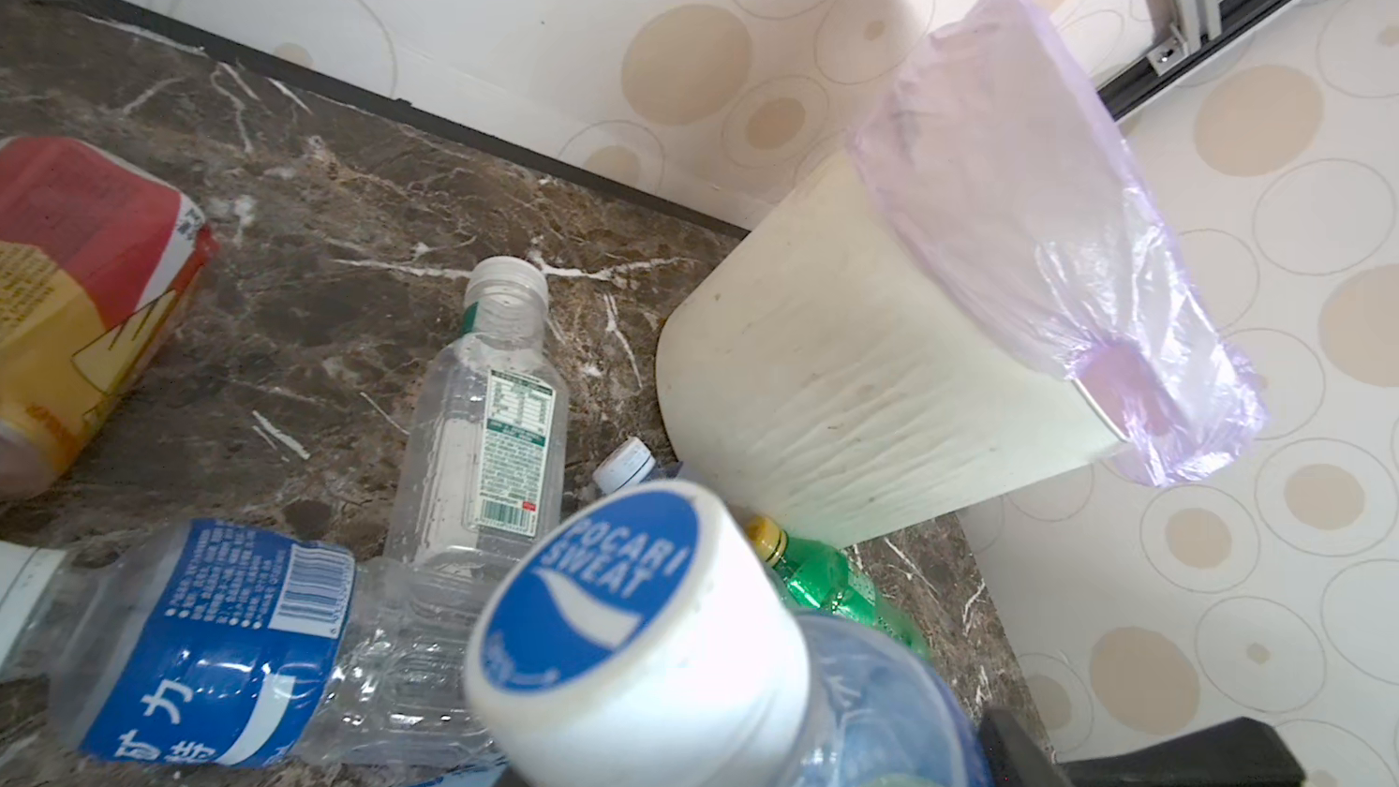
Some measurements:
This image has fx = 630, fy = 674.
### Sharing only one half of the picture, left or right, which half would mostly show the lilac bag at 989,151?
right

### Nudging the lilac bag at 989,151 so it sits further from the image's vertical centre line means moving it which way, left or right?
right

